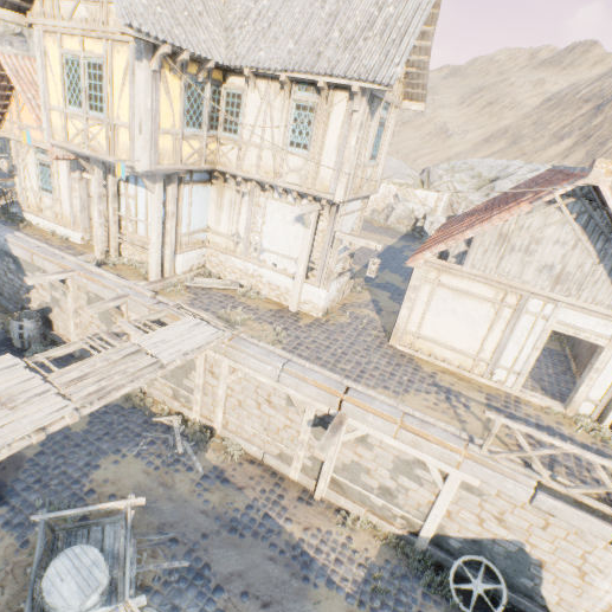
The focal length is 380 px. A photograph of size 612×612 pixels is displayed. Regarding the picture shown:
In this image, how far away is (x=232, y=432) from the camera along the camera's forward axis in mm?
11574

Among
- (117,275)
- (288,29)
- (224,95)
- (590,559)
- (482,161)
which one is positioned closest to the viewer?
(590,559)

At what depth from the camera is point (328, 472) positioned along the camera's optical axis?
10.2m

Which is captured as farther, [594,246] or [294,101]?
[294,101]

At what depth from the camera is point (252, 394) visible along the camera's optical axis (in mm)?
10734

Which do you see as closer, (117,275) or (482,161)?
(117,275)

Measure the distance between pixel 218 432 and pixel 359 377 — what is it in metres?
4.83

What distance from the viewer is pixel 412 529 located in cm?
980

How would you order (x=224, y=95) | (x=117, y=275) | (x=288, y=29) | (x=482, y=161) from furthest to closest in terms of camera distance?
(x=482, y=161), (x=117, y=275), (x=224, y=95), (x=288, y=29)

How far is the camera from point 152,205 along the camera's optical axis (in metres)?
11.6

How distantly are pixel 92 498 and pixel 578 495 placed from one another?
1083cm

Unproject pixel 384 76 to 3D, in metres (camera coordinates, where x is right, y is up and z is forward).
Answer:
(1.89, 5.63, 9.31)

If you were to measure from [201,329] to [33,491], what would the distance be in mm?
5595

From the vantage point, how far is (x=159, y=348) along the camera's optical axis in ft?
30.4

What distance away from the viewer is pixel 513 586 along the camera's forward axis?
29.7 ft

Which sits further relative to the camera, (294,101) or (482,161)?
(482,161)

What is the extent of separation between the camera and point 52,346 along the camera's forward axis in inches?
550

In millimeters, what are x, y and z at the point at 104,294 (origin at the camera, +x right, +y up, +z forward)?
(-6579, 388, 12041)

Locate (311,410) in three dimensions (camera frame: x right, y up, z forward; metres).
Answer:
(0.13, -2.68, 9.81)

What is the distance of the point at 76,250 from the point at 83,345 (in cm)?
709

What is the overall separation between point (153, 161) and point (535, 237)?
10075mm

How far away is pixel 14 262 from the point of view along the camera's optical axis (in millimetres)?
13997

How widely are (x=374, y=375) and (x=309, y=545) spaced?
14.7 ft
